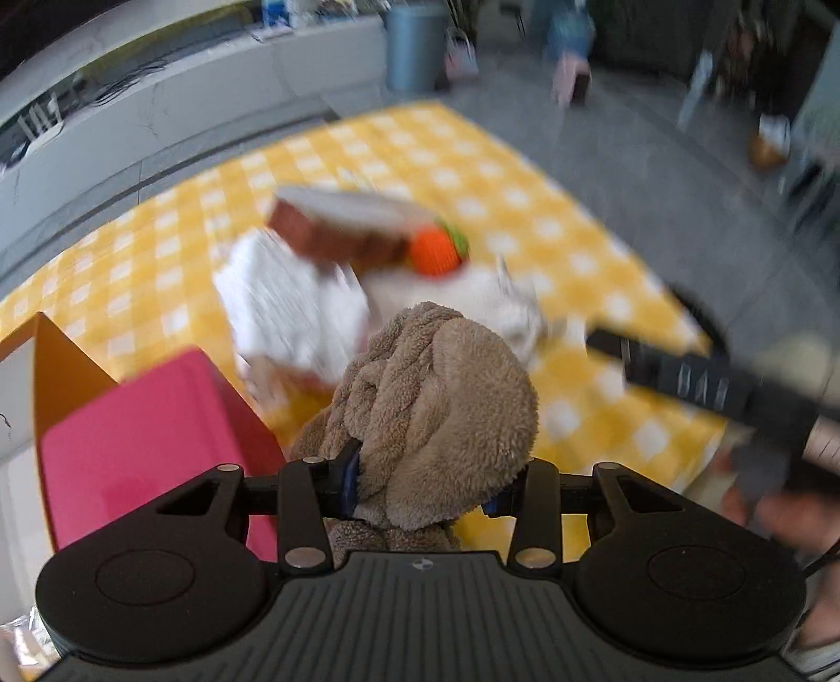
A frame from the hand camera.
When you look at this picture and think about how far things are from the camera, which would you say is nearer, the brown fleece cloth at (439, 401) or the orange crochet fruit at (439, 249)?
the brown fleece cloth
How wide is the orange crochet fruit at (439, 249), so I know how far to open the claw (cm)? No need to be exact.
5 centimetres
